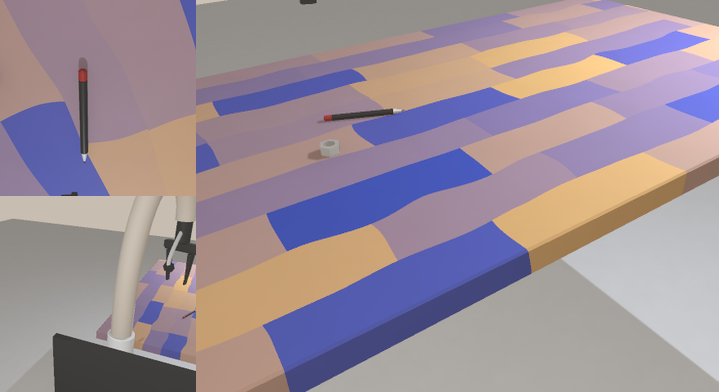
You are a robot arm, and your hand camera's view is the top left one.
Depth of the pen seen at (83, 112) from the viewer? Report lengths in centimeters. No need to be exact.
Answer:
That's 23 cm.
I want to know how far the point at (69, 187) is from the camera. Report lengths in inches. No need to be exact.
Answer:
It's 11 in away.
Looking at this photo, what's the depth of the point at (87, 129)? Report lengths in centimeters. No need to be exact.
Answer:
Somewhere near 24 cm.
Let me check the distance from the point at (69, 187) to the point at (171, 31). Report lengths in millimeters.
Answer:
They're about 187 mm apart.
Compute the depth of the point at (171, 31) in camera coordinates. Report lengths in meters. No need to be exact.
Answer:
Approximately 0.19 m.
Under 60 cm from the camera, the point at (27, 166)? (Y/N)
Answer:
Y
